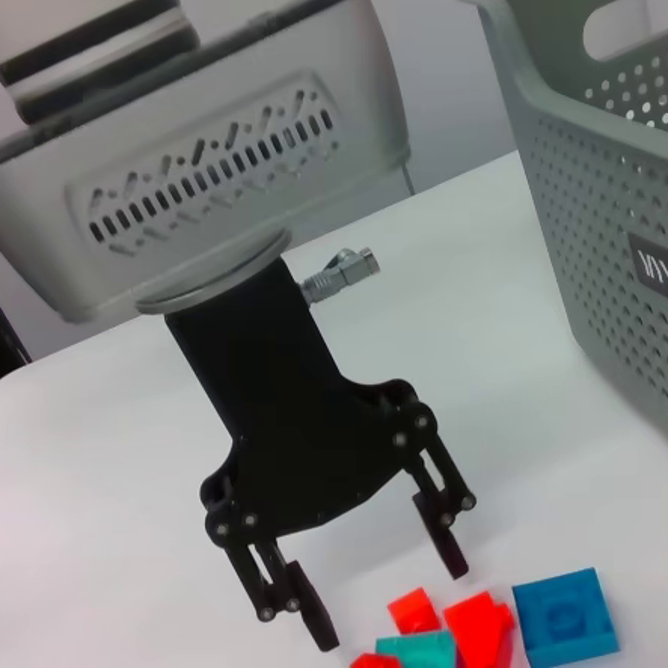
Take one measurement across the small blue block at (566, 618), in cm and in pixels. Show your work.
Real span ≈ 3.0 cm
Edges: (522, 629), (607, 609)
Apparent span = √((607 - 522)² + (629 - 609)²) = 87 px
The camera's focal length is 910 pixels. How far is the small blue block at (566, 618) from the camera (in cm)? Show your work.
Depth = focal length · real span / apparent span = 910 · 3.0 / 87 = 31.4 cm
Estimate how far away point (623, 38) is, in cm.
80.1
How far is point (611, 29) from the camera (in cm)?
79.6
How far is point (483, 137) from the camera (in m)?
0.830
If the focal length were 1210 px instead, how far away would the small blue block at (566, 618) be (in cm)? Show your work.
Depth = focal length · real span / apparent span = 1210 · 3.0 / 87 = 41.7 cm
